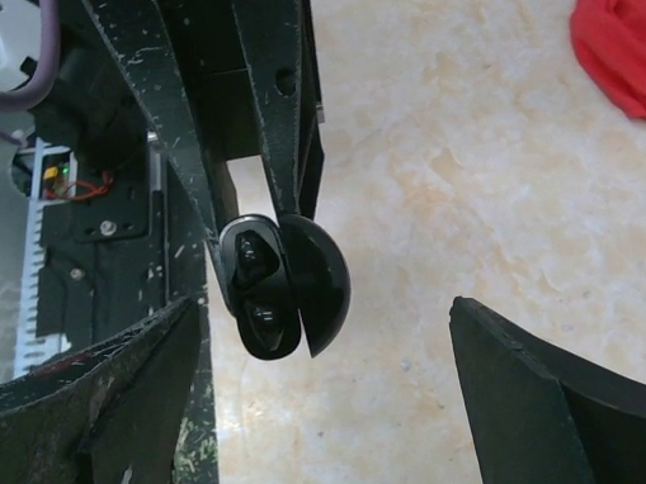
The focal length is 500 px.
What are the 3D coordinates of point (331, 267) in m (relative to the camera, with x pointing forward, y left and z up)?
(0.150, -0.003, -0.008)

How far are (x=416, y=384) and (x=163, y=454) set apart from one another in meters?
0.329

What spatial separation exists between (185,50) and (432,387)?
0.336 m

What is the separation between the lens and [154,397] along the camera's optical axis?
11.0 centimetres

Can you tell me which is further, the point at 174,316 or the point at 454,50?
the point at 454,50

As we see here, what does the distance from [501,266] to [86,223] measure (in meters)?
0.391

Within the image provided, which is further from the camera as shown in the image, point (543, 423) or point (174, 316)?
point (174, 316)

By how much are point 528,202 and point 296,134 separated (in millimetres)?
365

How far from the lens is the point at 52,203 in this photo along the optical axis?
494mm

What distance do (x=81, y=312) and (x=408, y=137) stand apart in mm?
351

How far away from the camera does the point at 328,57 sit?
21.66 inches

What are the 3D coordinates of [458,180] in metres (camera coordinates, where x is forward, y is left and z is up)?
(0.485, -0.134, 0.061)

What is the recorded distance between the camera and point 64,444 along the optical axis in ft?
0.242

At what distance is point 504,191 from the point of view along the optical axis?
47.8cm

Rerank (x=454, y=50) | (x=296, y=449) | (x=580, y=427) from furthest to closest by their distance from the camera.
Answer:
(x=454, y=50) → (x=296, y=449) → (x=580, y=427)

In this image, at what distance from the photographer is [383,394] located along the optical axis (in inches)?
16.31

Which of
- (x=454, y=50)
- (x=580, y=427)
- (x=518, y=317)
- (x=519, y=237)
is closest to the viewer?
(x=580, y=427)

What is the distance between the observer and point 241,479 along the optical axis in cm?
39.7

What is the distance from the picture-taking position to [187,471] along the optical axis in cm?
40.5

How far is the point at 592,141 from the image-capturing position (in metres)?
0.493

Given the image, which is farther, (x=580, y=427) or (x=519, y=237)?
(x=519, y=237)

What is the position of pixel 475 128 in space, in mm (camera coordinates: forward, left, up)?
(506, -157, 117)

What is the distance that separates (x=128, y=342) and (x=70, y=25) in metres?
0.358
